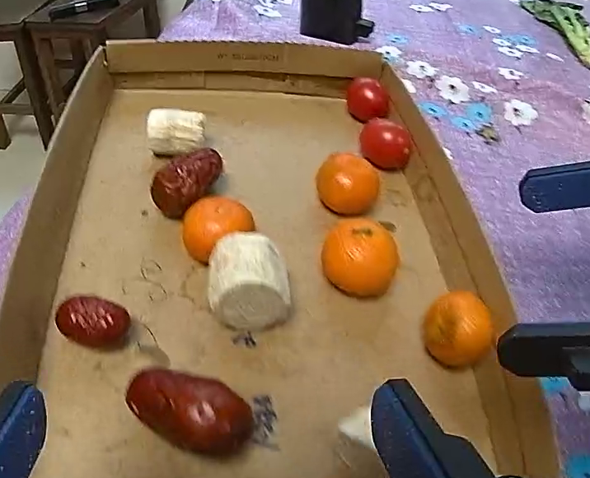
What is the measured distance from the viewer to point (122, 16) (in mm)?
1247

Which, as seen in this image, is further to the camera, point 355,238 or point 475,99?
point 475,99

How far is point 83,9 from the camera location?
1192 millimetres

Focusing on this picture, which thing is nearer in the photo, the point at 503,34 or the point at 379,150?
the point at 379,150

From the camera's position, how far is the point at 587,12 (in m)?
0.64

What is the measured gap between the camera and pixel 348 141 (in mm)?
326

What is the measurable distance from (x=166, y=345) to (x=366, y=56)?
248mm

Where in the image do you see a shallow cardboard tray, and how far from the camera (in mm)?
[233,53], 334 mm

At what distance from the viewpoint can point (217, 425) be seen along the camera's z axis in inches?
6.26

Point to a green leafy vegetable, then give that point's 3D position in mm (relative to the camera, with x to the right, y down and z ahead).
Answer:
(575, 29), at (351, -250, 513)

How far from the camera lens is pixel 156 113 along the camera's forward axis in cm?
27.4

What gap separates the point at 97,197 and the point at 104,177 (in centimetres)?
1.7

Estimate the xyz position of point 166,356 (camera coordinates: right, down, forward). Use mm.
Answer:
(-53, 49, 202)

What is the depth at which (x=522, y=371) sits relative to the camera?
0.14 meters

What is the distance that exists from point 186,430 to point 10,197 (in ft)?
4.79

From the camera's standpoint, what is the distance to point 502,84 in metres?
0.41

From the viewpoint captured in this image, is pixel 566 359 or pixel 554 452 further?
pixel 554 452

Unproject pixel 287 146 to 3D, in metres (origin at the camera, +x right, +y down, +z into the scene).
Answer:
(-0.004, -0.058, 0.313)

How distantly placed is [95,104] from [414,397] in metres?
0.27
